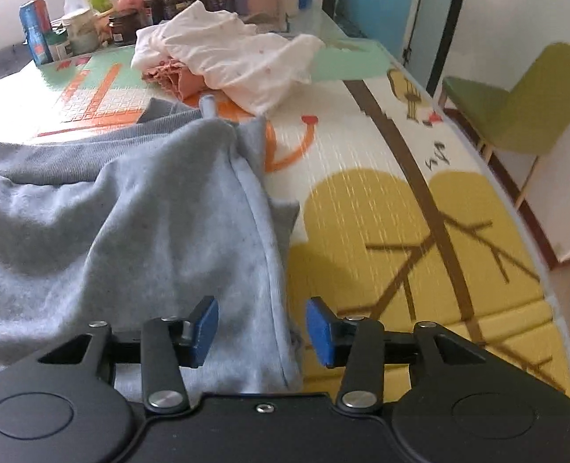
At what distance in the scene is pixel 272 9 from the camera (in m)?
0.617

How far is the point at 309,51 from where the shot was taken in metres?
0.377

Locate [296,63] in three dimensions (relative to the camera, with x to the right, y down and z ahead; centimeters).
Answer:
(1.7, -20.6, 37.1)

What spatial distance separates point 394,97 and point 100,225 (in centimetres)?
42.9

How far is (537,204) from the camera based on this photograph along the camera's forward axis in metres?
1.235

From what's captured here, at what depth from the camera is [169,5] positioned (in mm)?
539

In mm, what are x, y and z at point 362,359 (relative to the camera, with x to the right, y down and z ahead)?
(19, 30, 73)

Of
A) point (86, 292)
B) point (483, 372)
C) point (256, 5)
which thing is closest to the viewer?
point (483, 372)

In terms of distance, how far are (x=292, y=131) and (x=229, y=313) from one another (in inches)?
9.34

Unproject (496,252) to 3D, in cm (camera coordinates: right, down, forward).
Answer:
(21.0, 2.0, 28.0)

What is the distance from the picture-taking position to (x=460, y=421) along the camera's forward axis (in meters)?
0.047

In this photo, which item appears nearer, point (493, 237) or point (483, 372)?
point (483, 372)

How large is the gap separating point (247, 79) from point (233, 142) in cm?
14.1

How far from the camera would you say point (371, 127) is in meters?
0.385

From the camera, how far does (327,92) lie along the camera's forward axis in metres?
0.437

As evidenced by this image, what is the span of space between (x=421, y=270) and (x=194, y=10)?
0.470 metres

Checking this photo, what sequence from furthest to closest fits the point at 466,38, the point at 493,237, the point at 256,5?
the point at 466,38, the point at 256,5, the point at 493,237

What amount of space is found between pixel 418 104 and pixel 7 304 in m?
0.549

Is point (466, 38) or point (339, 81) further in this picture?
point (466, 38)

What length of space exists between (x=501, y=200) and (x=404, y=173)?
12.7 centimetres

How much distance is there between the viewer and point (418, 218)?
29.8 centimetres

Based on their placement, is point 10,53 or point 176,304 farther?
point 10,53

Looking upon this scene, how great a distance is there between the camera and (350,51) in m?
0.549
